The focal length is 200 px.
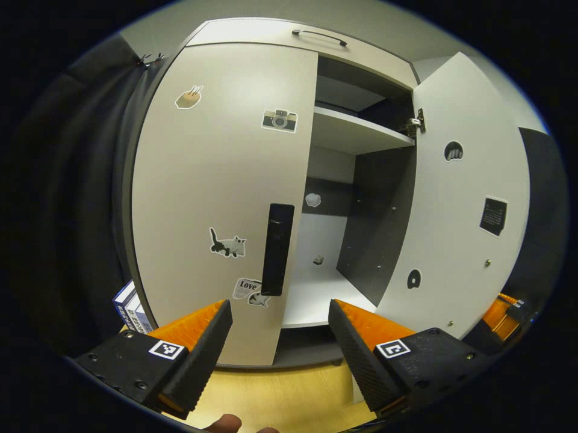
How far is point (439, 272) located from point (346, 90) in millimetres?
505

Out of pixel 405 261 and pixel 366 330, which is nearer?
pixel 366 330

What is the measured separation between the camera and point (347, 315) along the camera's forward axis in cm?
11.0

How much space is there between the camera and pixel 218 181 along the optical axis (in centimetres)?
22.7

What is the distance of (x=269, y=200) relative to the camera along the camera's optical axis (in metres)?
0.246

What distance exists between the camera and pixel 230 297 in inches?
10.40

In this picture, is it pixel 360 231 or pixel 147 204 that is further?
pixel 360 231

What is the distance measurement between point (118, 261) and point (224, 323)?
0.742m

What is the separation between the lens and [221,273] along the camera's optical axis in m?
0.253

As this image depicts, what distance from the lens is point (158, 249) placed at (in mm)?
223

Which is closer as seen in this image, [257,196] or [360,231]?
[257,196]

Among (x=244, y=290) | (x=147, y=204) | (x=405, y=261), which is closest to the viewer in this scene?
(x=147, y=204)

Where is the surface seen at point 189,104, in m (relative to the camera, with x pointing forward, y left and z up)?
(0.196, 0.134, 0.176)

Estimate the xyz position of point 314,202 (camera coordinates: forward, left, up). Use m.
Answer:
(0.555, -0.075, 0.045)

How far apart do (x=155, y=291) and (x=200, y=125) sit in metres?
0.294

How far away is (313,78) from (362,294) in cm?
56.7

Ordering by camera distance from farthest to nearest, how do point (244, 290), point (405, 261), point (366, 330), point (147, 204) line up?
point (405, 261)
point (244, 290)
point (147, 204)
point (366, 330)

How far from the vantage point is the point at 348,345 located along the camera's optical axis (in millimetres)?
85

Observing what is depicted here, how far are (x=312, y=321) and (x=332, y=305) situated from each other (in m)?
0.278

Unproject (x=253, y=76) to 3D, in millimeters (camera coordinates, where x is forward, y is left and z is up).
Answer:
(206, 48, 234)

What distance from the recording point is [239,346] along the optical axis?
0.969 feet

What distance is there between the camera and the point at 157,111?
18.5 cm

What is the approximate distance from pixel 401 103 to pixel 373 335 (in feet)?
1.621
